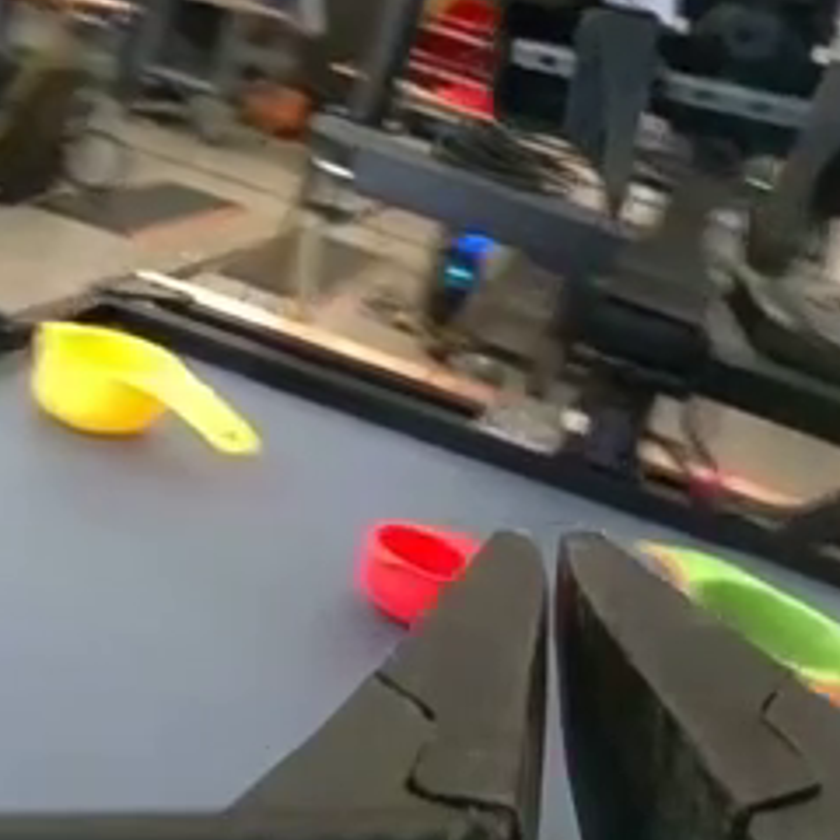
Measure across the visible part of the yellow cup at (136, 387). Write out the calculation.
True size ≈ 10.6 cm
Edges: (34, 370), (220, 401)
Size in pixels = √((220 - 34)² + (401 - 370)²) = 189 px
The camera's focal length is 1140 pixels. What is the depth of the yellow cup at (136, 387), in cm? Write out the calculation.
Distance = focal length × true size / size in pixels = 1140 × 10.6 / 189 = 63.9 cm
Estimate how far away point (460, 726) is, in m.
0.07
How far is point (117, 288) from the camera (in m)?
0.83
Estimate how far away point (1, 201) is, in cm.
452.2
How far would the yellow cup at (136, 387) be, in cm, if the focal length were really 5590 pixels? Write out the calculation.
Distance = focal length × true size / size in pixels = 5590 × 10.6 / 189 = 313.5 cm
